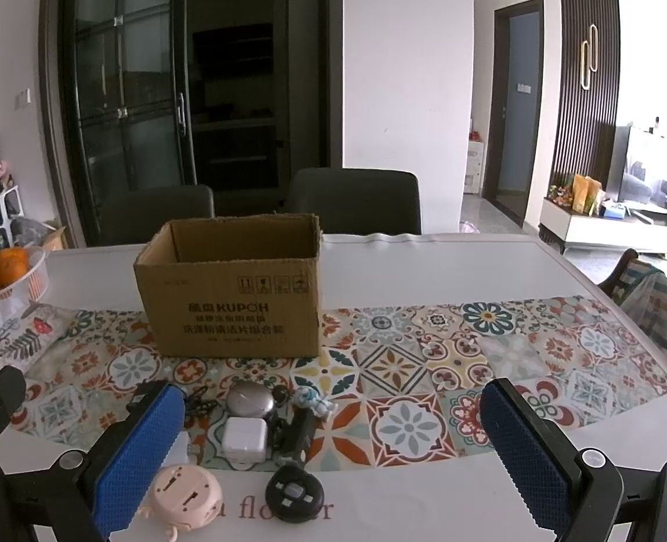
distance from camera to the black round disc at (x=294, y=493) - 0.275 meters
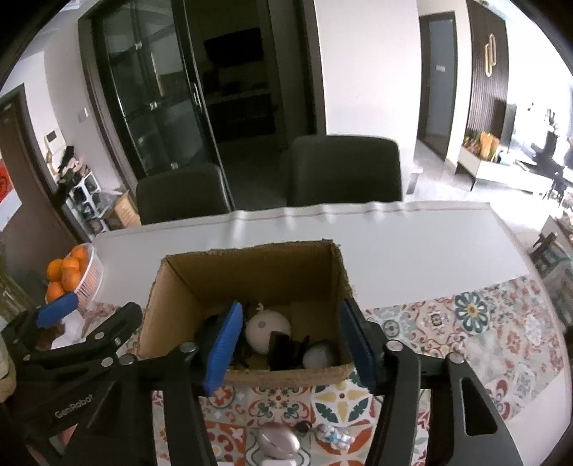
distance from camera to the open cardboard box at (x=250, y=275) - 0.301 meters
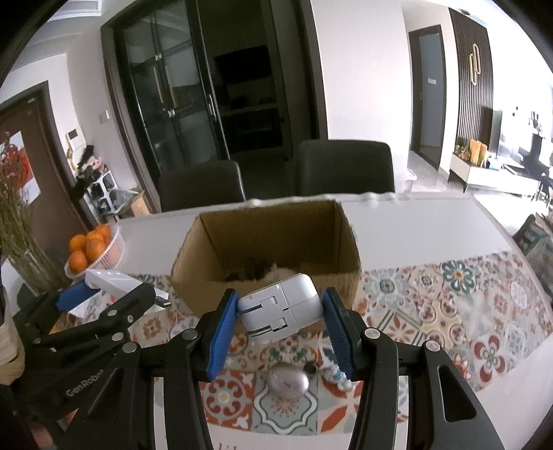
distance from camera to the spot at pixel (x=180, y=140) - 1.426 meters
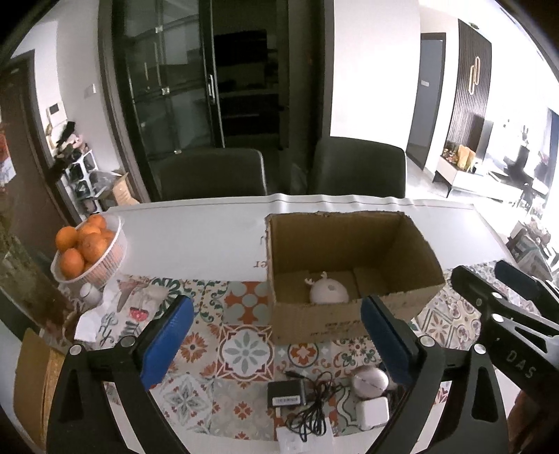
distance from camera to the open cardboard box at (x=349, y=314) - 0.230 meters
